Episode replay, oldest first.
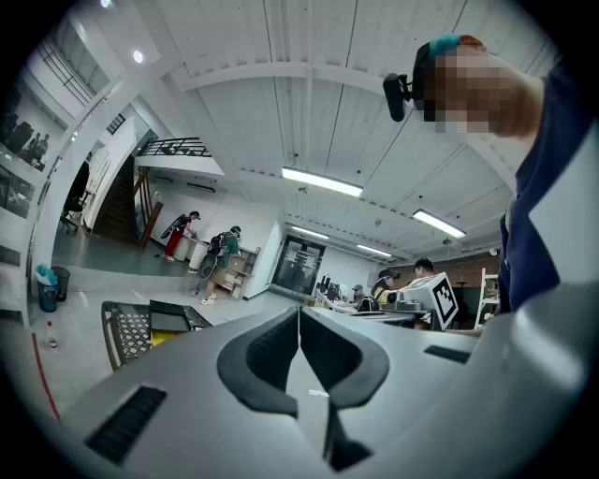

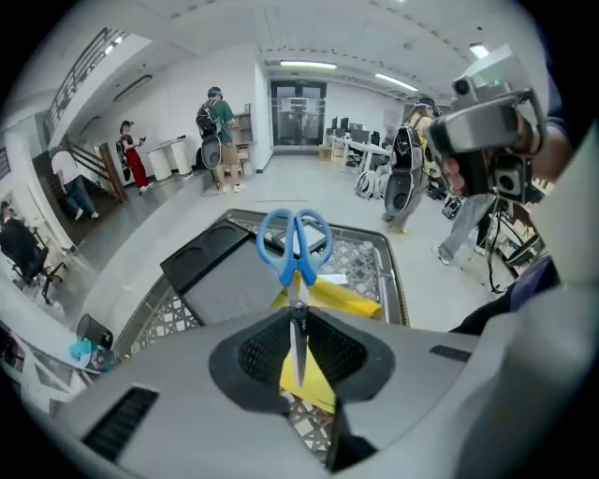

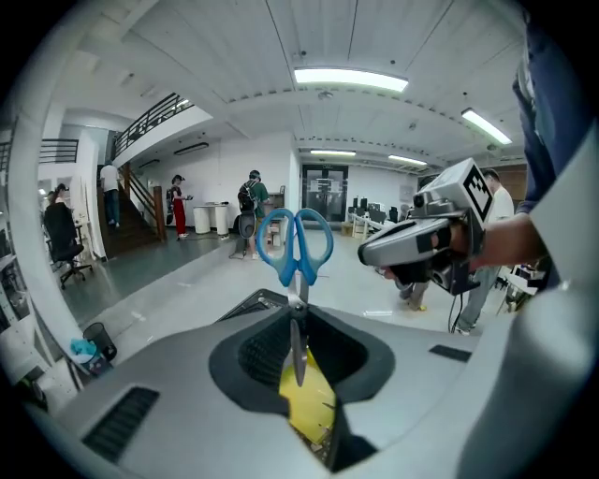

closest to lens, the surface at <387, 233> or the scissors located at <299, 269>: the scissors located at <299, 269>
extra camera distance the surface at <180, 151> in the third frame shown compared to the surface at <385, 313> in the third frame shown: 1.32 m
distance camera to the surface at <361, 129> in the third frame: 2.61 m
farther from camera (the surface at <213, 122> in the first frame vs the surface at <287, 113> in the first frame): the surface at <213, 122> in the first frame
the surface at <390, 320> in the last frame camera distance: 1.21 m
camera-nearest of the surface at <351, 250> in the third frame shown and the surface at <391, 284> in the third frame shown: the surface at <391, 284> in the third frame shown
